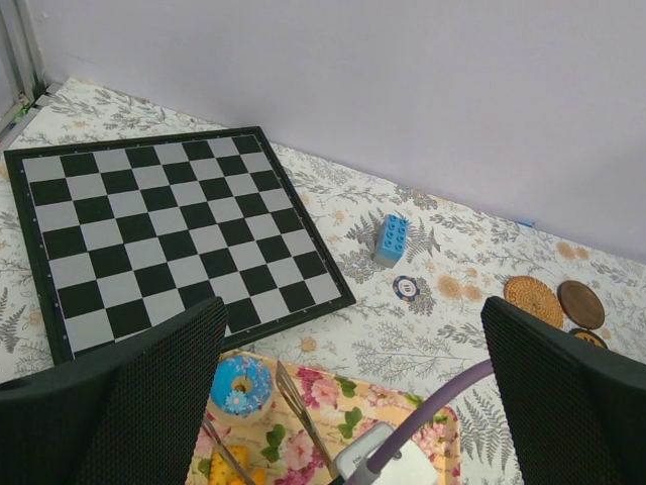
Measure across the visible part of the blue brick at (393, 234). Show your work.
True size ≈ 7.3 cm
Endpoints: (385, 264), (399, 217)
Size in the image = √((399 - 385)² + (264 - 217)²) = 49 px
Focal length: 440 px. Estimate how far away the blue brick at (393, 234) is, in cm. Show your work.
Distance from the camera = focal length · true size / size in the image = 440 · 7.3 / 49 = 65.6 cm
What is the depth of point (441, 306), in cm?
61.6
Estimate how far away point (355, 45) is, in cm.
55.0
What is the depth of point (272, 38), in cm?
55.0
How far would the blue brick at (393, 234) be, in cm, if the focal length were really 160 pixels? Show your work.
Distance from the camera = focal length · true size / size in the image = 160 · 7.3 / 49 = 23.8 cm
